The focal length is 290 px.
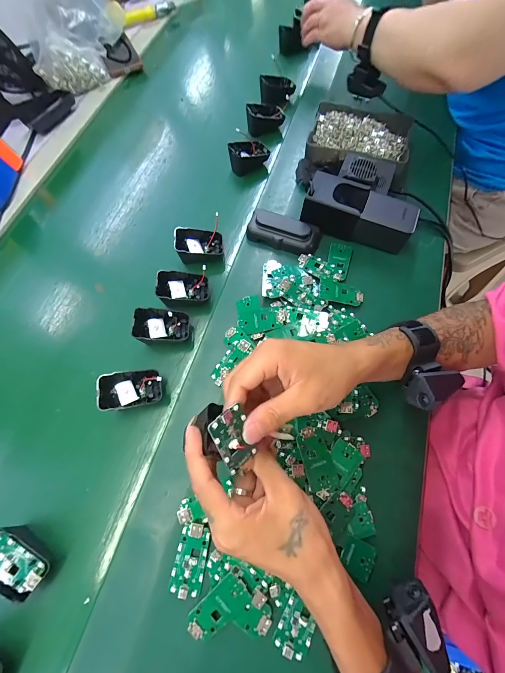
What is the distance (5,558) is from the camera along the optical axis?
0.297m

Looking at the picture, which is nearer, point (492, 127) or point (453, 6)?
point (453, 6)

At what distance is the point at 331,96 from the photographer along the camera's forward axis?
0.575 meters

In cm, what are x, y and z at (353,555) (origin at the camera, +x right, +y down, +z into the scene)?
(10.2, 22.1, 28.9)

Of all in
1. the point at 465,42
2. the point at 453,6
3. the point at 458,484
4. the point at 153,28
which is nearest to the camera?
the point at 458,484

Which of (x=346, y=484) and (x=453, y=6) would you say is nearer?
(x=346, y=484)

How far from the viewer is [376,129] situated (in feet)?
1.609

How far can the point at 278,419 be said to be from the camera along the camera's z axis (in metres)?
0.229

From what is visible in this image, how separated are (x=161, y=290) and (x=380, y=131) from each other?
44.9 cm

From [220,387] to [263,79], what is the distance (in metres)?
0.578

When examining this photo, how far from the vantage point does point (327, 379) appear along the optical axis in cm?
23.7

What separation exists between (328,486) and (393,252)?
33.8 cm

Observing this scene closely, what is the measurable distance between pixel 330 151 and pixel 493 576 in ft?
1.912

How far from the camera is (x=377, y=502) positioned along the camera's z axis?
30.7cm

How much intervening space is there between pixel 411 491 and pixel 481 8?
0.644 meters

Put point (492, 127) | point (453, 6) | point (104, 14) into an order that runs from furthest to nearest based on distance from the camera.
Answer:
point (104, 14) > point (492, 127) > point (453, 6)

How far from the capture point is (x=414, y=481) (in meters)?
0.321

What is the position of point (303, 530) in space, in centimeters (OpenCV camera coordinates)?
(3.8, 14.3, 21.3)

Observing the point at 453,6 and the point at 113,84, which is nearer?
the point at 453,6

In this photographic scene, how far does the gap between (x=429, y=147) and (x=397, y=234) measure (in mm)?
289

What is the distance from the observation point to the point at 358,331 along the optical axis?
0.377 m

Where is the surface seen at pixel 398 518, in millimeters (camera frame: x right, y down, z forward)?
(154, 192, 301)

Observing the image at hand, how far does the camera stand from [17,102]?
65.9cm
